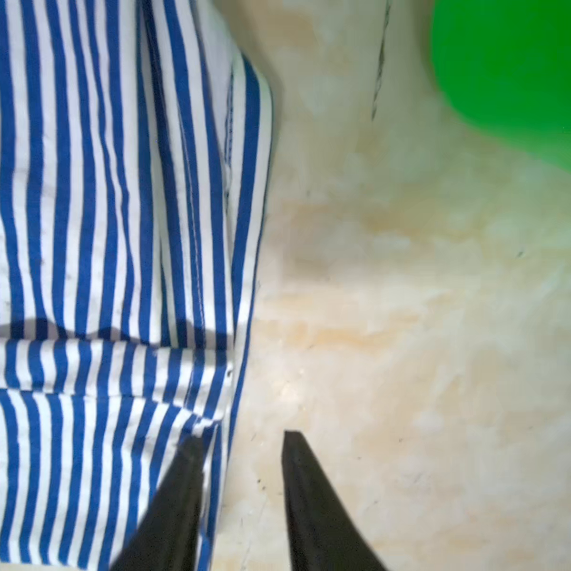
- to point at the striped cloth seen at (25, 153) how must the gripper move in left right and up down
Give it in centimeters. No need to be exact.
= 7 to the left; 7 up
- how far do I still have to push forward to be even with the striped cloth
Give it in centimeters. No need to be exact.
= 6
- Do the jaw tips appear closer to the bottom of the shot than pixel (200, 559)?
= no
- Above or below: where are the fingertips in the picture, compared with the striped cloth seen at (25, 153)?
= below
